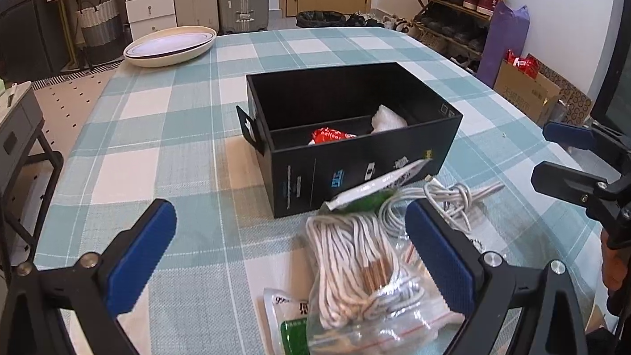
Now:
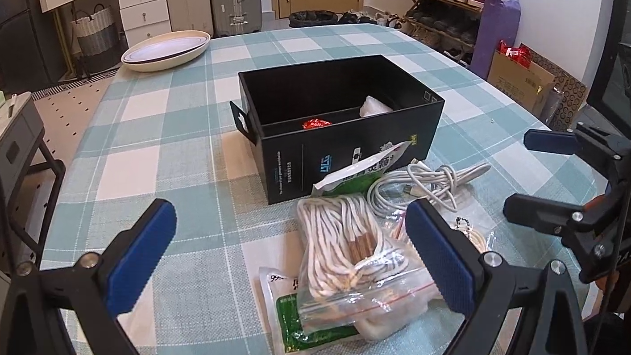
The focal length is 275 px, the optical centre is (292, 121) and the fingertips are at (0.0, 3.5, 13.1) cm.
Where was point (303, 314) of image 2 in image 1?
[313, 346]
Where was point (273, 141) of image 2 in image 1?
[284, 155]
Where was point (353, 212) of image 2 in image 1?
[366, 234]
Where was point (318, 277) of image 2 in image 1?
[330, 308]
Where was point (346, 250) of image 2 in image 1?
[358, 276]
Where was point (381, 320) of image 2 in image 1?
[393, 350]
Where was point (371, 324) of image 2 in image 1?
[381, 354]
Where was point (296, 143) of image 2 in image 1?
[308, 157]
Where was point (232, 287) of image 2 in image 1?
[234, 307]
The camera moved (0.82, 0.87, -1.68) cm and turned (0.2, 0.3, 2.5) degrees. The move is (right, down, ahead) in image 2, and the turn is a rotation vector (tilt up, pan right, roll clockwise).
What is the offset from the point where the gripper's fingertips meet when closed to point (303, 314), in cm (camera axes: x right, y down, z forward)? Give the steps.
Match in image 1: (313, 346)
Lens distortion: too large to triangulate
Depth ~ 11.2 cm
Right of the camera ~ 0.6 cm
Down from the camera ~ 9.6 cm
From the fingertips = (right, down, depth) - fingertips = (0.6, 9.6, 11.2) - (0.0, 3.5, 13.1) = (0.6, 6.1, -1.9) cm
Between the fingers? no
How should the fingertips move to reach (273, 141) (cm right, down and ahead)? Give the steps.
Match in image 1: (284, 155)
Lens distortion: small
Corrected for the turn = (284, 155) rotated by (-0.2, -0.3, -2.5) degrees = (284, 156)
Shift in y = 156 - 141 = 15 px
Pixels from centre = 156 - 121 = 35 px
Depth = (focal length * move down - pixels from centre * move ahead) / shift = (275 * 0.87 - 35 * (-1.68)) / 15 = (239.25 - (-58.8)) / 15 = 298.05 / 15 = 19.9 cm
Right of the camera = (x - centre x) * depth / focal length = (273 - 292) * 19.9 / 275 = -1.4 cm
Down from the camera = (y - centre y) * depth / focal length = (141 - 121) * 19.9 / 275 = 1.4 cm
From the fingertips = (right, down, depth) - fingertips = (-1.4, 1.4, 19.9) - (0.0, 3.5, 13.1) = (-1.4, -2.1, 6.8) cm
Between the fingers? no
